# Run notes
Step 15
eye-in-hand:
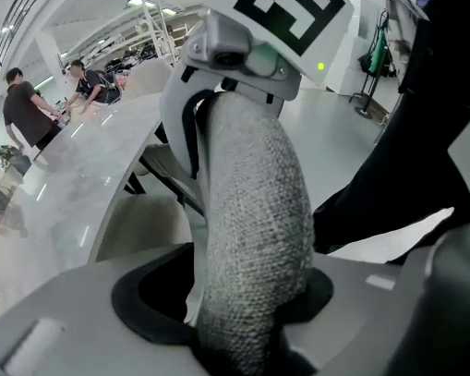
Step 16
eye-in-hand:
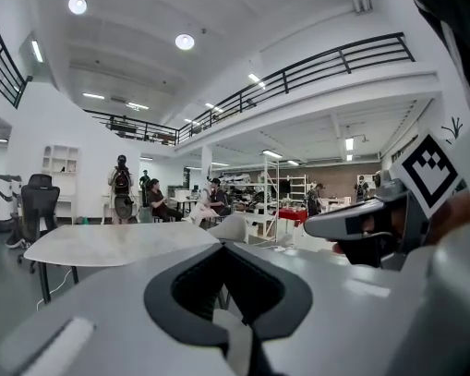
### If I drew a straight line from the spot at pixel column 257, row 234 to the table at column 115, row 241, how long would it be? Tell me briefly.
Approximately 2.877 m.

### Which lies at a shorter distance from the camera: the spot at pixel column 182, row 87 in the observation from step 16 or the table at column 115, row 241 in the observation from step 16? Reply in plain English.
Closer: the table at column 115, row 241 in the observation from step 16

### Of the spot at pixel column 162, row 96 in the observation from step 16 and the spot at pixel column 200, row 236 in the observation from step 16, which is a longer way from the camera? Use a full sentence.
The spot at pixel column 162, row 96 in the observation from step 16 is further.

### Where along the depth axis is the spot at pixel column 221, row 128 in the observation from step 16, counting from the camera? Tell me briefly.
Roughly 3.556 m from the viewpoint.

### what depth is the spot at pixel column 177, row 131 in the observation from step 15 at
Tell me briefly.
I'd estimate 0.117 m.

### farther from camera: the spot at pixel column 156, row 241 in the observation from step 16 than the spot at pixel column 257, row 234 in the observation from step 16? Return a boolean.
False

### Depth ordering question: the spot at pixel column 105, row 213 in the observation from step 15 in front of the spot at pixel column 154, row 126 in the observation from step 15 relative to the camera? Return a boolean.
True

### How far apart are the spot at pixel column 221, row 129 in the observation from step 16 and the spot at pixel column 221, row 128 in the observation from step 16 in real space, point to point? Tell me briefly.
I get 0.030 m.

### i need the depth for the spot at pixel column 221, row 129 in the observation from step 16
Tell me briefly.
I'd estimate 3.582 m.

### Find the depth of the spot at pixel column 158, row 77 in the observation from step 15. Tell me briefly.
It's 0.547 m away.

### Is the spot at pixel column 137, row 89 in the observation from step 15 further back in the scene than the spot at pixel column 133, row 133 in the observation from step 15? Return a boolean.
True

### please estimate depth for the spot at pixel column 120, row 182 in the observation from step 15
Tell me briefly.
Roughly 0.136 m.

